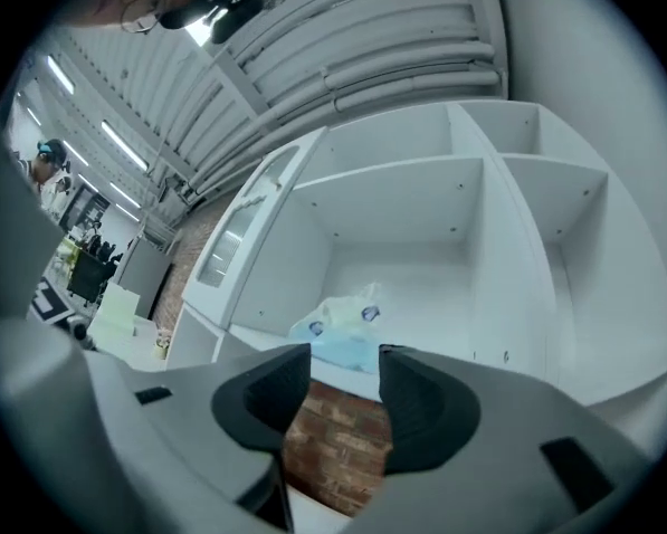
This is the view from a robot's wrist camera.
the spot at pixel (284, 326) distance from lens: 36cm
the spot at pixel (484, 258) distance from lens: 22cm
the spot at pixel (364, 325) distance from lens: 18cm
